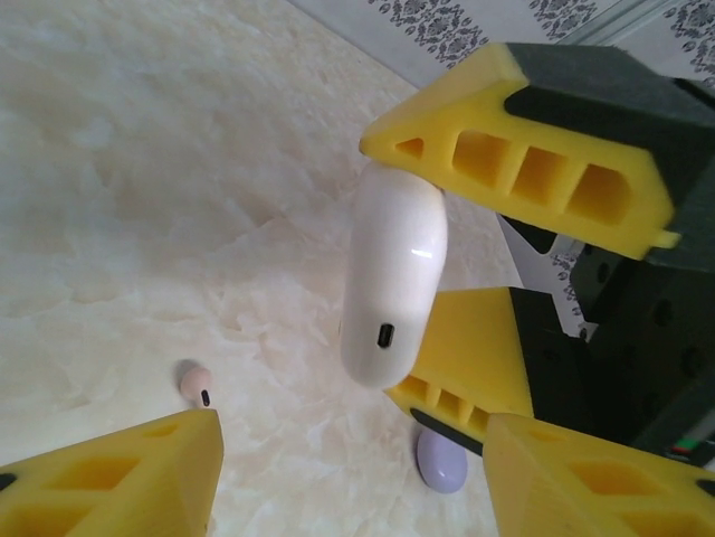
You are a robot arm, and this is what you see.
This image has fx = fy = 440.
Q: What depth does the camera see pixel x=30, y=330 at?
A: ~17.4 centimeters
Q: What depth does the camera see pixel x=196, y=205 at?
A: ~25.9 centimeters
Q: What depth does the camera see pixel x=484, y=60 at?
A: ~9.1 centimeters
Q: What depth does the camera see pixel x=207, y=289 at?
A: ~24.4 centimeters
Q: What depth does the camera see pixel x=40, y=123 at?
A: ~20.8 centimeters
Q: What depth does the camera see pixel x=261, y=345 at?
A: ~25.8 centimeters
